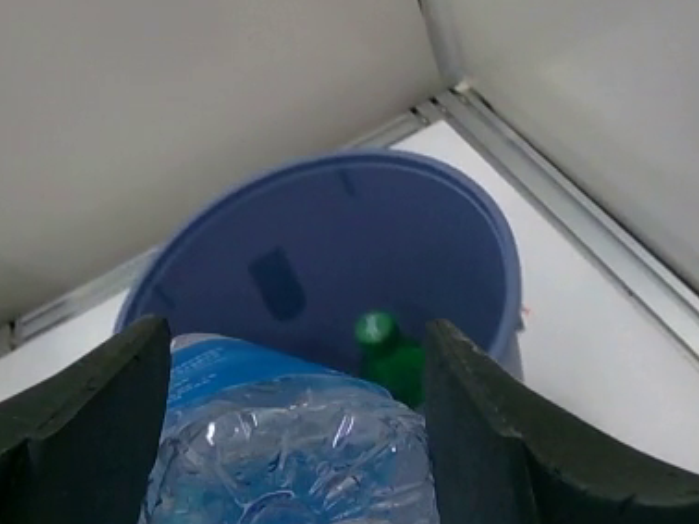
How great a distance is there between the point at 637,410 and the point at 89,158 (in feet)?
2.154

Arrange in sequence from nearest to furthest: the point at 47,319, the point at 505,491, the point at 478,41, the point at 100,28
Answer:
the point at 505,491, the point at 100,28, the point at 478,41, the point at 47,319

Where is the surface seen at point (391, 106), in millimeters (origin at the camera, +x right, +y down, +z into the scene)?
(55, -210, 980)

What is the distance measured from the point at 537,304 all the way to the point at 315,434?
57.5 centimetres

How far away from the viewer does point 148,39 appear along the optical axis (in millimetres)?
803

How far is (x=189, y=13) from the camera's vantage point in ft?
2.632

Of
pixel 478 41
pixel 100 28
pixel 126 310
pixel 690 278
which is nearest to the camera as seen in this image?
pixel 126 310

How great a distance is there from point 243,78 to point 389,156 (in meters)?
0.458

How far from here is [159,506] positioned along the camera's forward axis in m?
0.141

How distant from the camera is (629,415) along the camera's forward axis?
59.7cm

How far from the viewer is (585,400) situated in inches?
24.30

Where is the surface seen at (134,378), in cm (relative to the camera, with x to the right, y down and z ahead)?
(-3.6, 1.9, 11.9)

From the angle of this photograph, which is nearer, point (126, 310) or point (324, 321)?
point (126, 310)

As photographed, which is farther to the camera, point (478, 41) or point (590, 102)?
point (478, 41)

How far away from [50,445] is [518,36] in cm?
73.1

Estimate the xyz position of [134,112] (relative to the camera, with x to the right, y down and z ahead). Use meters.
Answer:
(-0.257, -0.178, 0.849)

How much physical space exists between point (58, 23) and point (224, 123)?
22.8cm

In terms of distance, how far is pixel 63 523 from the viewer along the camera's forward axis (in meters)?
0.089

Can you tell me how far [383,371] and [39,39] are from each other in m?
0.531

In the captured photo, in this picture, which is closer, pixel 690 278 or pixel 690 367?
pixel 690 367

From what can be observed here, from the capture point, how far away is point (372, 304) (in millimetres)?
560

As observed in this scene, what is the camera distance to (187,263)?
492mm

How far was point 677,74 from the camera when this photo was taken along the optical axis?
0.521 metres
